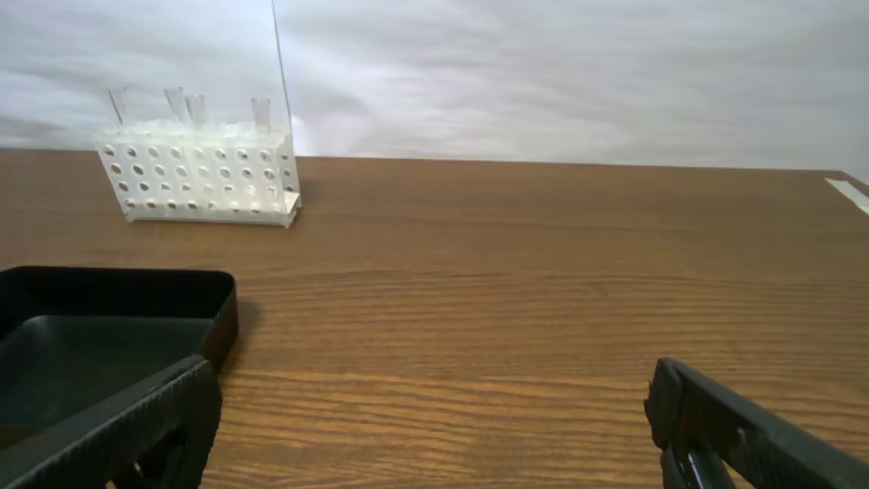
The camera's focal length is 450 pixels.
TCP lateral offset to the black tray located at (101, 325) (cm; use signs: + is right): -25.9
